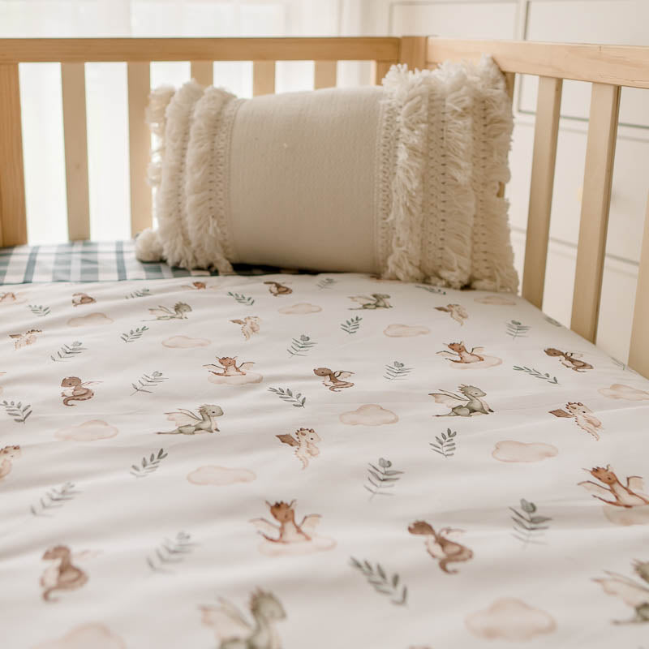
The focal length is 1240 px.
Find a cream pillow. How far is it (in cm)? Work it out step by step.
Position in the image: (337, 178)
Opposite edges: (152, 182), (506, 175)
Apparent span = sqrt((506 - 152)**2 + (182 - 175)**2) = 354 px
Real span ~ 47.0 cm
Distance from the camera = focal length * real span / apparent span = 1240 * 47.0 / 354 = 164.6 cm
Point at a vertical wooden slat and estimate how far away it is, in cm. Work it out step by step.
Position in the image: (595, 208)
Opposite edges: (585, 337), (607, 83)
Apparent span = sqrt((607 - 585)**2 + (337 - 83)**2) = 255 px
Real span ~ 30.2 cm
Distance from the camera = focal length * real span / apparent span = 1240 * 30.2 / 255 = 146.9 cm
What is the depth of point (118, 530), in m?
0.975
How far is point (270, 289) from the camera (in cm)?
160.6
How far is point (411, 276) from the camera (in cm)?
165.1
